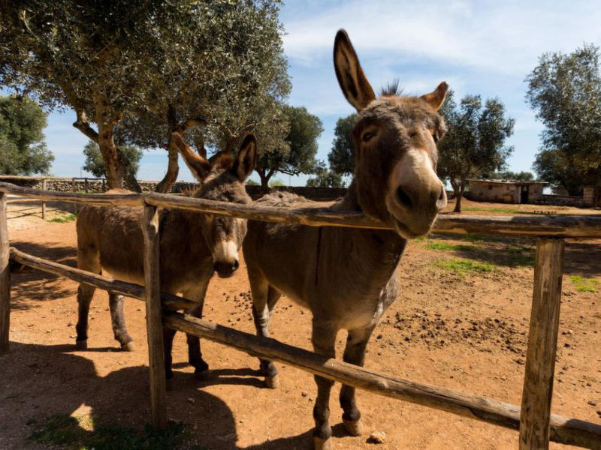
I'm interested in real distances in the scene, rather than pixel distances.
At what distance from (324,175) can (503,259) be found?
124ft

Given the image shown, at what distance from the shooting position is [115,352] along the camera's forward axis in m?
4.86

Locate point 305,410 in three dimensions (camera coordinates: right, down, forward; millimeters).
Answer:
(56, 2124, 3662)

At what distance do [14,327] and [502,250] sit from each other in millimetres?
13643

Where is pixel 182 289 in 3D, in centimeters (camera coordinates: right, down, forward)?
(-144, 78, 391)

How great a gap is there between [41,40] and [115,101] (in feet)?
5.94

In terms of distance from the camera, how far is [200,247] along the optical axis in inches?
148

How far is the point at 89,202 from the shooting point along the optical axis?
149 inches

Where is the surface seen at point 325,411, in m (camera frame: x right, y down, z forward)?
(0.23, 1.71, 2.94)

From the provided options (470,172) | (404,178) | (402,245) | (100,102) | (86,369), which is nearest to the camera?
(404,178)

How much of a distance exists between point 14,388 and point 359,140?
476cm

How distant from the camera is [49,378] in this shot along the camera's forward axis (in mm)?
4031

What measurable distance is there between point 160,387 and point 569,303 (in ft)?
25.7

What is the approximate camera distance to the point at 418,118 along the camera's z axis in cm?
196

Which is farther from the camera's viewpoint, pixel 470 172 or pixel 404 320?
pixel 470 172

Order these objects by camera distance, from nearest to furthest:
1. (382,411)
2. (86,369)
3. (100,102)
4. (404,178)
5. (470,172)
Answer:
(404,178) < (382,411) < (86,369) < (100,102) < (470,172)

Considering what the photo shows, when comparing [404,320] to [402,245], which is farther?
[404,320]

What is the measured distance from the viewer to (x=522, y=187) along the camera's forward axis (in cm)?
4134

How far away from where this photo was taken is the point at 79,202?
4.08 metres

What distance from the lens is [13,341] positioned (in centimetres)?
497

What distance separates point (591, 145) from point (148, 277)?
57.2 ft

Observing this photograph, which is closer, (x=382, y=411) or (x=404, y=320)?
(x=382, y=411)

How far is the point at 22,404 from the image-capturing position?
3.45 metres
